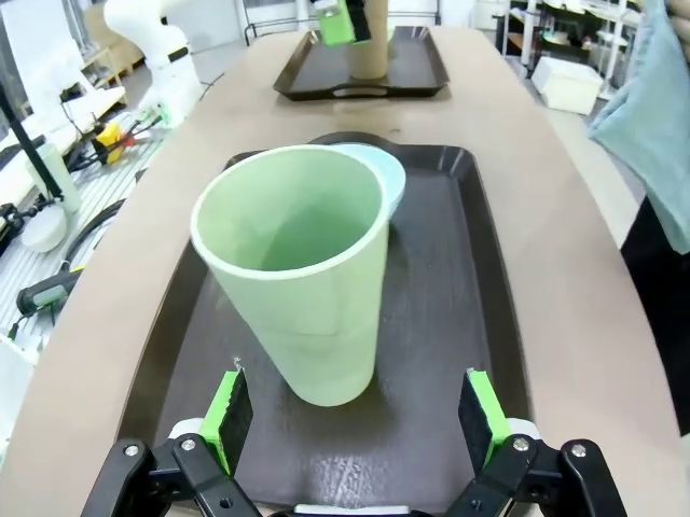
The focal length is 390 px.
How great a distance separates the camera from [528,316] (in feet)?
1.008

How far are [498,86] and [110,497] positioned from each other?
2.391 ft

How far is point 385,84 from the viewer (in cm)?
55.5

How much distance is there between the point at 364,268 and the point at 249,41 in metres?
4.445

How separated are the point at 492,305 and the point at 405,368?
8.9 cm

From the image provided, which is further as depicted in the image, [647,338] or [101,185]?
[101,185]

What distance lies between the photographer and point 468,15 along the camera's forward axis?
3230 millimetres

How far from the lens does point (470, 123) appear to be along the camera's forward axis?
0.513 m

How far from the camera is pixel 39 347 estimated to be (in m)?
0.482

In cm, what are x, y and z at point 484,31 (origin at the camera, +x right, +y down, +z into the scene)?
(146.7, -257.4, 342.1)

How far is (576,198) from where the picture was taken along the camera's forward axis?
15.69 inches

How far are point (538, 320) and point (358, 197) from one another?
208 millimetres

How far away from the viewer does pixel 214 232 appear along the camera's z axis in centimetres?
17.4

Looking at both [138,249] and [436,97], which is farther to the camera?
[436,97]

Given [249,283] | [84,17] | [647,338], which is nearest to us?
[249,283]

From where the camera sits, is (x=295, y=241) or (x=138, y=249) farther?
(x=138, y=249)

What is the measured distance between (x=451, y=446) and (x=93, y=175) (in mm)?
965

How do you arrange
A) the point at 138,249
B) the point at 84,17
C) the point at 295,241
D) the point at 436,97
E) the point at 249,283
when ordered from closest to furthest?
the point at 249,283
the point at 295,241
the point at 138,249
the point at 436,97
the point at 84,17

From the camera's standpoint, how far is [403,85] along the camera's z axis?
59.8cm

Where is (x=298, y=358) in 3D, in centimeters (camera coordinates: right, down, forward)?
(-2.4, 4.3, 19.4)

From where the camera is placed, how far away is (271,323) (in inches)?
6.49

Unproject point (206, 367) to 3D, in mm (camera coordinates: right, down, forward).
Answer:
(-112, 75, 294)

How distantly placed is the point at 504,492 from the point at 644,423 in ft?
0.873
